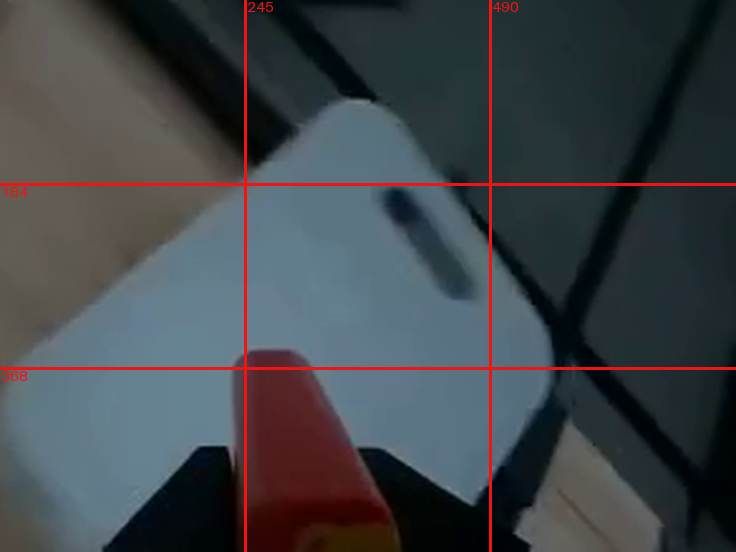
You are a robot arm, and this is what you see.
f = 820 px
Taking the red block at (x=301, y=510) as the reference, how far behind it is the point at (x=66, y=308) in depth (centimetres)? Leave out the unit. 22.5
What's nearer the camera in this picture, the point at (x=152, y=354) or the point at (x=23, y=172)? point at (x=152, y=354)
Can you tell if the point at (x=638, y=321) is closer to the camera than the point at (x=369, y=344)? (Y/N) N
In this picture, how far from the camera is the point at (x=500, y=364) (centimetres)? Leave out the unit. 34.2
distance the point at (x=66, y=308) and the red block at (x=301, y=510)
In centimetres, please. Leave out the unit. 25.0
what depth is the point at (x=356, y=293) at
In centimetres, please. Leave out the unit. 32.5
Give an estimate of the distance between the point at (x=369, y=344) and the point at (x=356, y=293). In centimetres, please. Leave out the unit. 2.1
